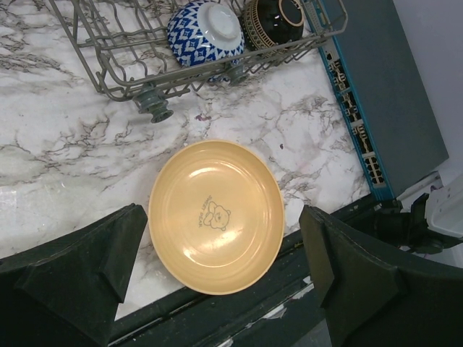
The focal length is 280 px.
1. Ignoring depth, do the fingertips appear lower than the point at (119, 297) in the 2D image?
No.
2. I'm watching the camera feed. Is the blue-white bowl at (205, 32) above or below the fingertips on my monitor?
The blue-white bowl at (205, 32) appears above the fingertips in the photo.
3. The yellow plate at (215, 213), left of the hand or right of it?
I'm going with left.
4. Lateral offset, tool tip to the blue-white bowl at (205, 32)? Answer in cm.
Something like 3.0 cm left.
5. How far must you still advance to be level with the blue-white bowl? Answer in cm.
29.7 cm ahead.
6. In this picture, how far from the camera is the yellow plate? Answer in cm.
Looks like 38.9 cm.
